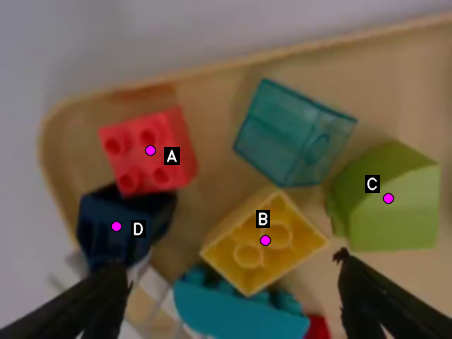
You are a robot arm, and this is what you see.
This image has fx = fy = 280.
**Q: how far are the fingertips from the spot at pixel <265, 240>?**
About 0.028 meters

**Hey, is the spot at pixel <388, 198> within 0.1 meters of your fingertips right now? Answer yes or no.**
Yes

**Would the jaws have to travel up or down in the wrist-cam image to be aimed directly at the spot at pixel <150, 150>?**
Up

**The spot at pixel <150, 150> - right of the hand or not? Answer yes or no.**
No

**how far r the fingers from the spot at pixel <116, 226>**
About 0.058 meters

